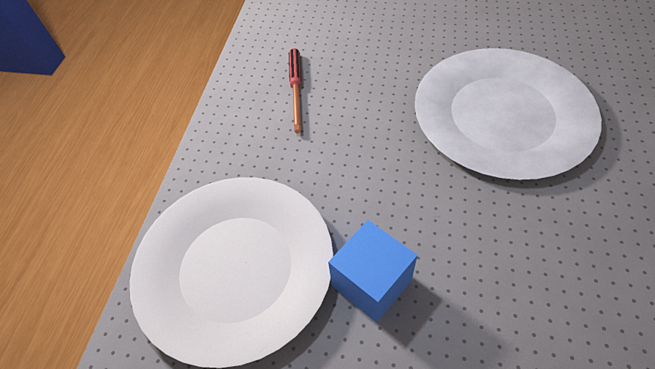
Which is the more faraway one, the cube at pixel <372, 269> or the plate at pixel <231, 272>?
the plate
Say the depth of the screwdriver at pixel <295, 85>. Roughly is fine. Don't use digits.
six hundred millimetres
How far is the spot at pixel <419, 97> from me, looking through this camera? Roughly is fine. Don't use digits.
five hundred sixty-nine millimetres
Tell me the distance from the viewpoint to the spot at pixel <270, 245>. Roughly is fine. Don't use digits.
four hundred seventy-five millimetres
